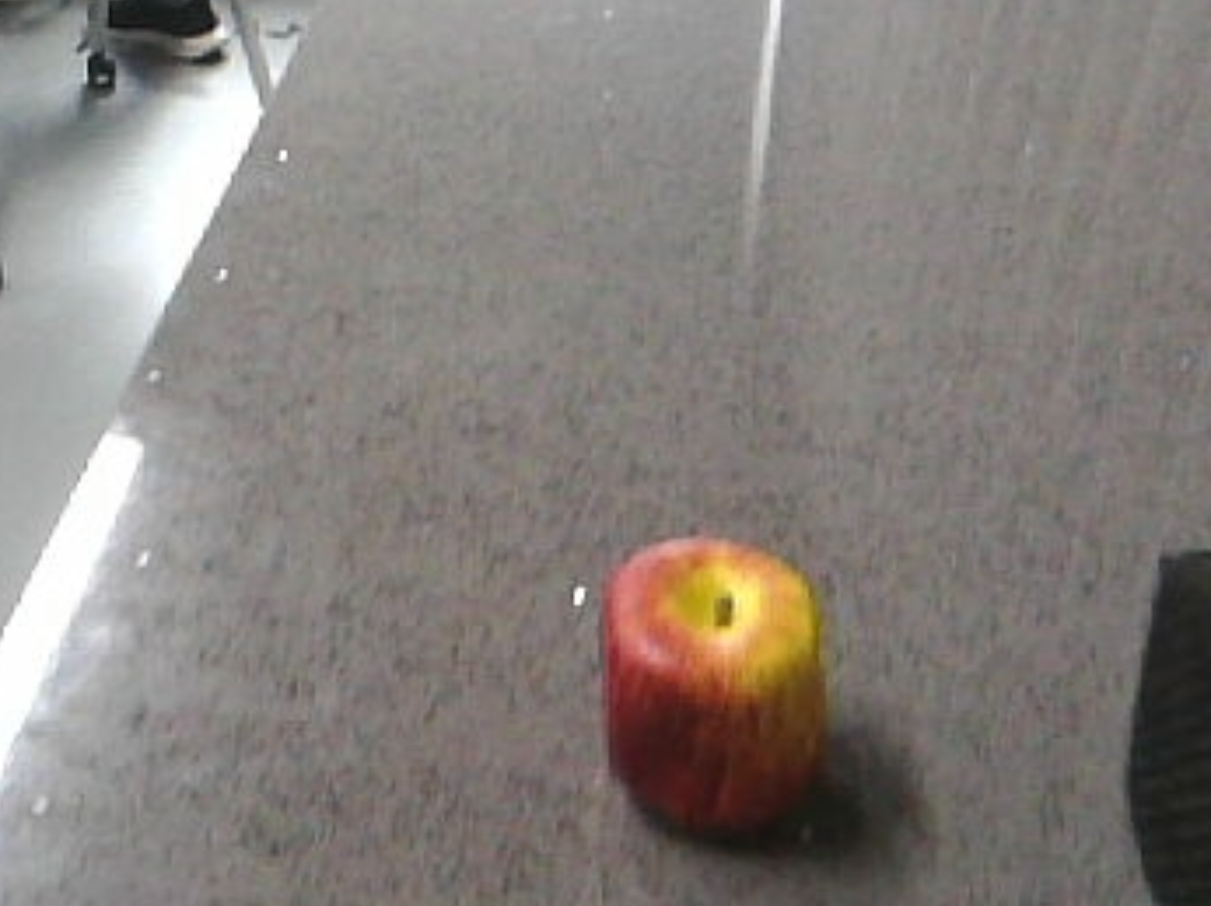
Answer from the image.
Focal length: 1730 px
How far off is the apple at pixel column 712, row 620 from whoever took this picture? A rough figure will do.
=> 49 cm.
need width of the apple at pixel column 712, row 620
A rough figure will do.
=> 6 cm.
